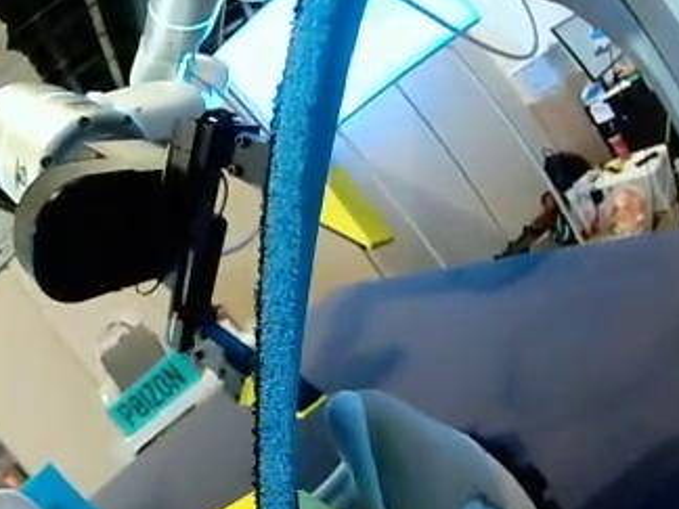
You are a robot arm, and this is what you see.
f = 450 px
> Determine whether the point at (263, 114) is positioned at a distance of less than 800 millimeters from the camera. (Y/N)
N
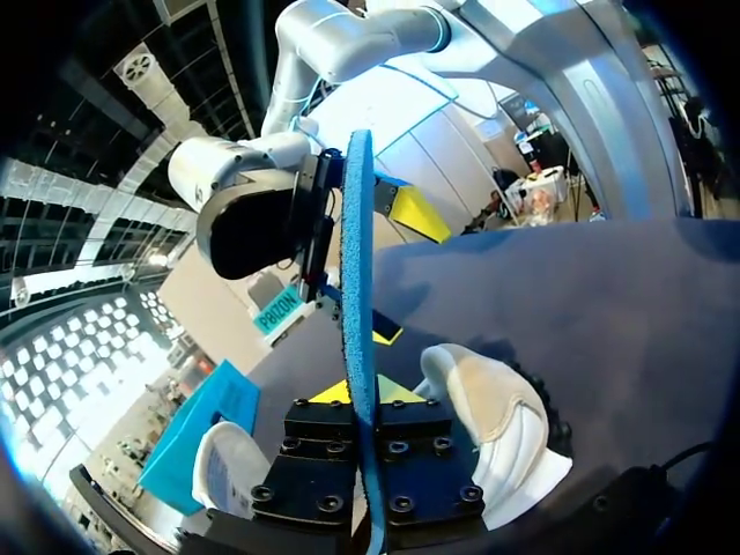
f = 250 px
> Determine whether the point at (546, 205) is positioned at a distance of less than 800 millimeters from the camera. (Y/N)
N
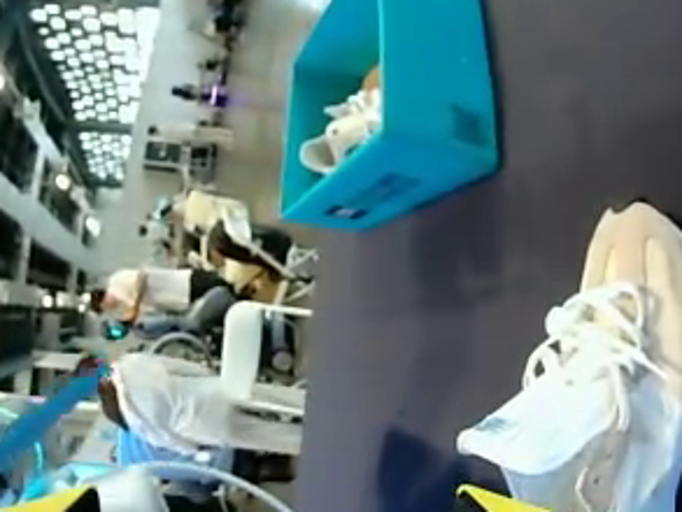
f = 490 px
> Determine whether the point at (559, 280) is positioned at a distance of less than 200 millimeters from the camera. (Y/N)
N
